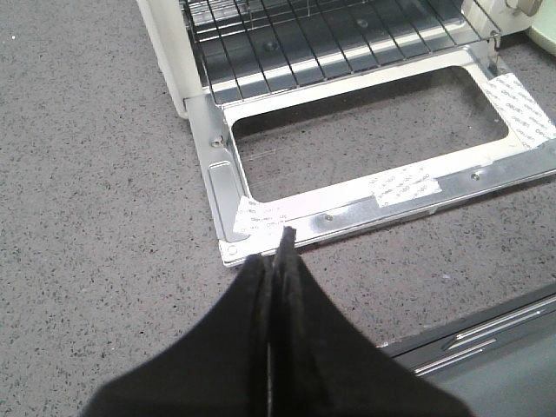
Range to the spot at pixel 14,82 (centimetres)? about 46.3 cm
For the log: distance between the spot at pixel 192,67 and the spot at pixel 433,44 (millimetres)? about 222 mm
